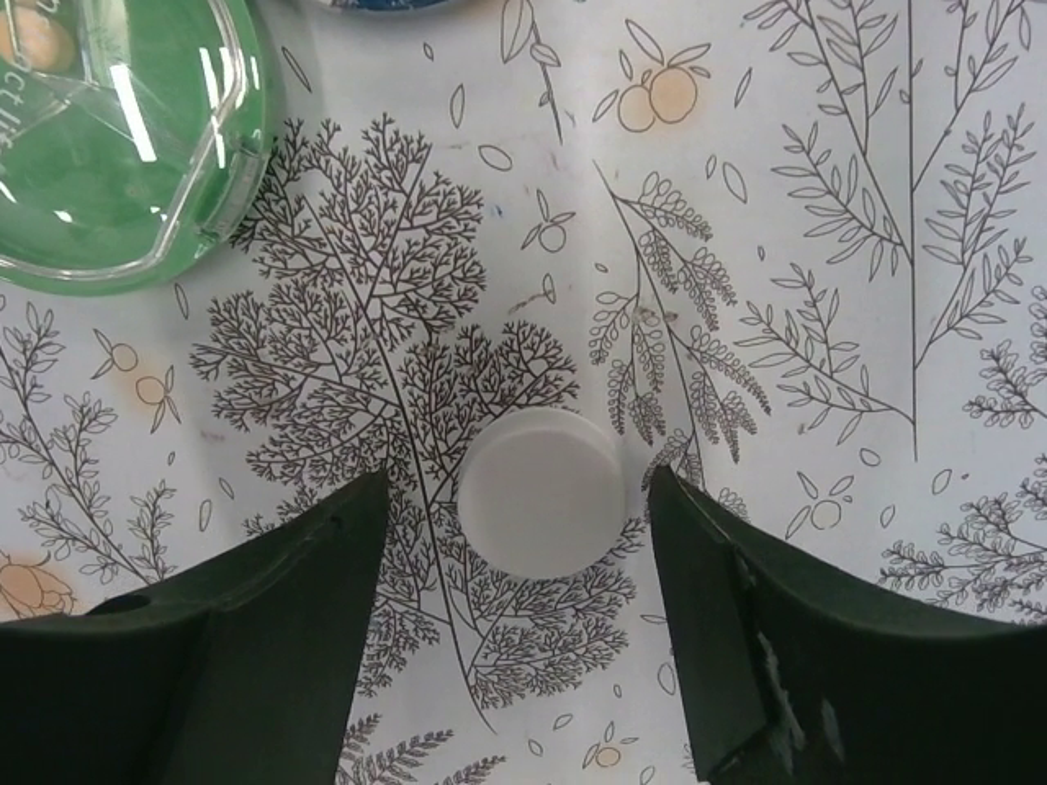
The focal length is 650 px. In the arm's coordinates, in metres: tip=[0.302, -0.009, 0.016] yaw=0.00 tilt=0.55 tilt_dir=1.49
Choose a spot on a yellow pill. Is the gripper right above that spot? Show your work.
Yellow pill: at (44, 41)
Where the gripper would land: (518, 482)
Offset right in the picture ~ -0.084 m
Offset up in the picture ~ 0.090 m
Picture right, in the arm's axes = (cos(yaw), sin(yaw)) = (cos(0.00), sin(0.00)) = (1.000, 0.000)
Picture up, in the arm's axes = (-sin(yaw), cos(yaw)) = (0.000, 1.000)
Move = offset right * picture right + offset up * picture up = -0.084 * (1.000, 0.000) + 0.090 * (0.000, 1.000) = (-0.084, 0.090) m
New position = tip + move = (0.302, -0.009) + (-0.084, 0.090) = (0.218, 0.081) m
Distance to move = sqrt((-0.084)**2 + 0.090**2) = 0.123 m
Lined up (within 0.02 m)? 0.123 >= 0.02, so no
